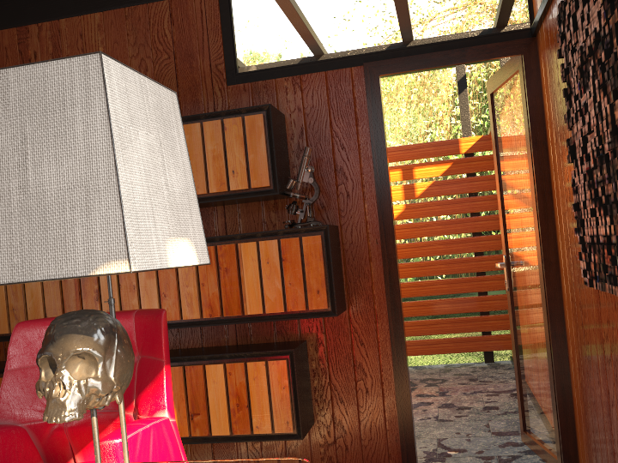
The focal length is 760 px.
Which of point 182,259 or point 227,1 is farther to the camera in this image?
point 227,1

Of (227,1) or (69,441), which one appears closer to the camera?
(69,441)

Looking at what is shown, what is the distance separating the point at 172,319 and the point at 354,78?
1363 millimetres

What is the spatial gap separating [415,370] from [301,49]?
3.71 metres

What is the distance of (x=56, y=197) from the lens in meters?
0.92

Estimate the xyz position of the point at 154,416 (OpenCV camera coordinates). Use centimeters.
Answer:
(-48, 58, 234)

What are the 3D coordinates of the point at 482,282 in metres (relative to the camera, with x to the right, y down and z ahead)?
(1.47, 0.44, 6.56)

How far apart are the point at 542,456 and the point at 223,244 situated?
1838mm

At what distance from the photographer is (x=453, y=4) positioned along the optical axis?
346cm

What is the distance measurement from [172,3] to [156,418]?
2.21 metres

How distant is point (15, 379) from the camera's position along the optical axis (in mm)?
2457

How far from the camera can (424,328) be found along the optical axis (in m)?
6.65

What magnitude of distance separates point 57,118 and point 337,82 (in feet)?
8.80

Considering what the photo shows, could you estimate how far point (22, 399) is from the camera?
2447 mm

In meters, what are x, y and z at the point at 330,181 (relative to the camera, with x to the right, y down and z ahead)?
(0.10, -0.23, 3.52)

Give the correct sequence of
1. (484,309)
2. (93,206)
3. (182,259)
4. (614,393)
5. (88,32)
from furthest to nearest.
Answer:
(484,309), (88,32), (614,393), (182,259), (93,206)

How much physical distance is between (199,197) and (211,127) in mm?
311

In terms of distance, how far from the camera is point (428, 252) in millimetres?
6645

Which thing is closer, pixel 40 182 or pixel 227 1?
pixel 40 182

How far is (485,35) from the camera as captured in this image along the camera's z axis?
3421 mm

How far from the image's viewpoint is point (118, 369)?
1070mm

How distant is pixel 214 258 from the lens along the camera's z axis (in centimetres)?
328

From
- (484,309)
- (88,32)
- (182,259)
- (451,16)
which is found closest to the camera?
(182,259)
